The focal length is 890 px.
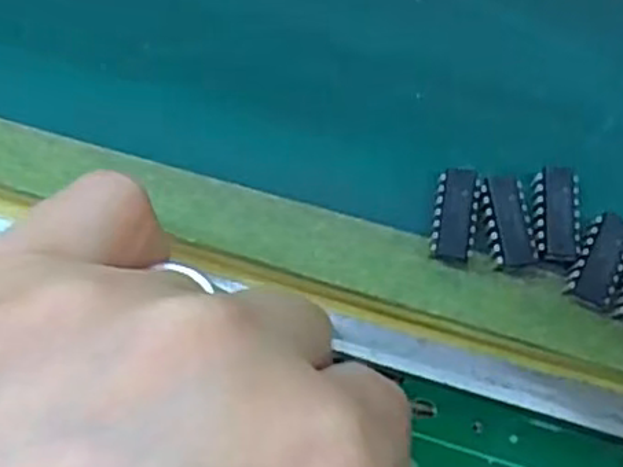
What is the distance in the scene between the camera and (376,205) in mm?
180

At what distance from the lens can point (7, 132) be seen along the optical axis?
0.604 ft

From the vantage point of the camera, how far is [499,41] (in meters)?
0.199

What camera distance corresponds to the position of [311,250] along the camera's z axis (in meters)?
0.174

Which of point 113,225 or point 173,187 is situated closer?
point 113,225

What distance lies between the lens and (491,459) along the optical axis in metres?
0.176

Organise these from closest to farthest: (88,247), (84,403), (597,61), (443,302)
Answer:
(84,403), (88,247), (443,302), (597,61)

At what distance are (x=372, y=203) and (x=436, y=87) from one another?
3.3 cm

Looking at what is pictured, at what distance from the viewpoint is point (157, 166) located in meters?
0.182

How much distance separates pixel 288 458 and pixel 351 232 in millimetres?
81

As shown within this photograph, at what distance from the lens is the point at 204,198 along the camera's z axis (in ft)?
0.587

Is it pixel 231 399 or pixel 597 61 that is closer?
pixel 231 399

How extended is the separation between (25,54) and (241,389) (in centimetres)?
11.9

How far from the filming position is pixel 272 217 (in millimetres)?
178

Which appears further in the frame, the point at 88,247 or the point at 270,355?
the point at 88,247

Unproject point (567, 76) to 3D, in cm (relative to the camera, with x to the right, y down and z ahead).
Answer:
(5.6, -3.5, 19.6)

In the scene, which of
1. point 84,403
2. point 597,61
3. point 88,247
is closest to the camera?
point 84,403

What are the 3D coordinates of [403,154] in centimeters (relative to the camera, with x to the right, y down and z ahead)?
(1.9, -1.7, 18.6)

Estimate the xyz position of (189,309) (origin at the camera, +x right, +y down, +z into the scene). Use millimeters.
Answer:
(-15, 10, 111)

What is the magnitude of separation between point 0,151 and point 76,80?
23mm

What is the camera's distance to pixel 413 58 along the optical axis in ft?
0.646

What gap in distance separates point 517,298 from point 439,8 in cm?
7.2
